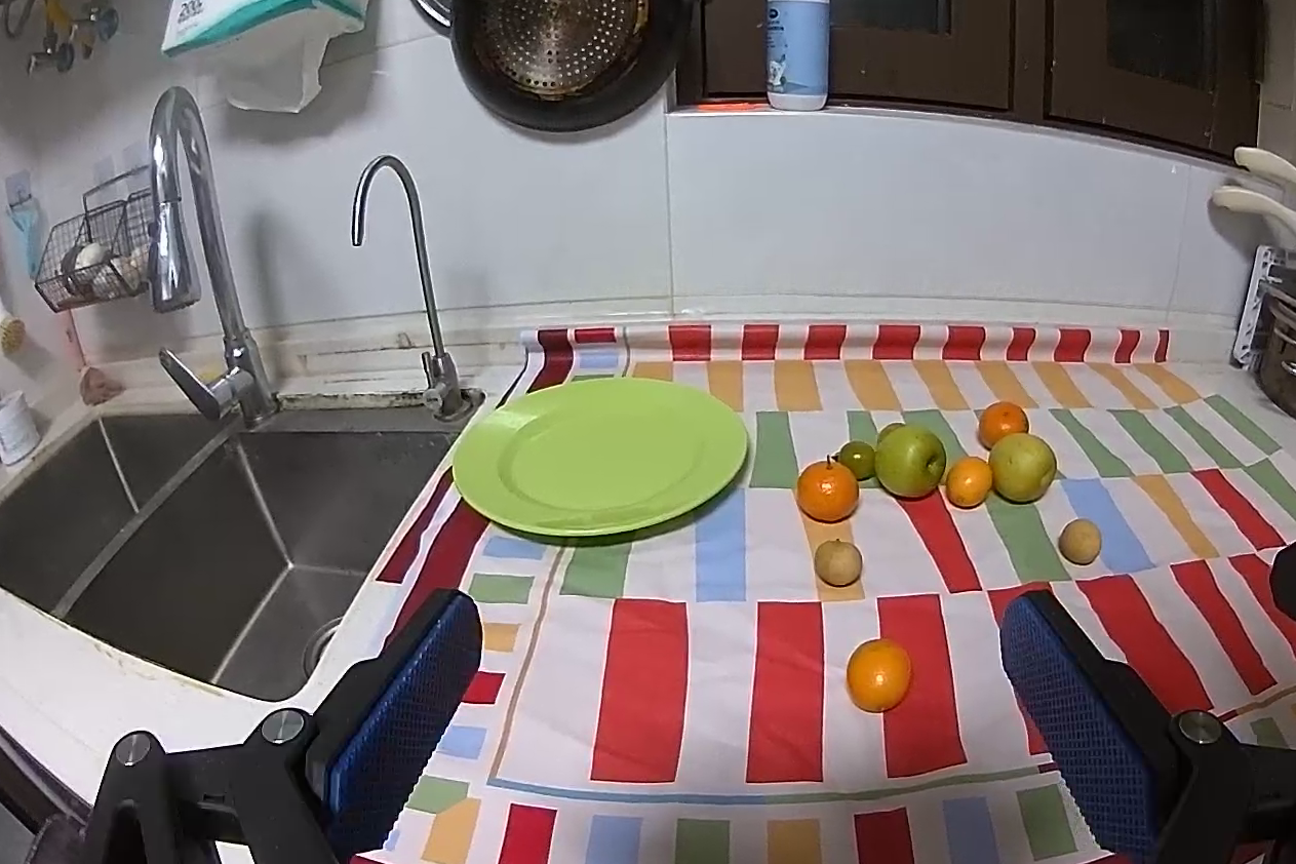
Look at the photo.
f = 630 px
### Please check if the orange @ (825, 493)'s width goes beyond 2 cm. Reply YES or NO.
YES

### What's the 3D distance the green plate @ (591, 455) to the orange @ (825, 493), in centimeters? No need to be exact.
19 cm

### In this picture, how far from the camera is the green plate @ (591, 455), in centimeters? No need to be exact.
It's roughly 47 cm from the lens.

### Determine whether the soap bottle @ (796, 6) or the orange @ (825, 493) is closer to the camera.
That would be the orange.

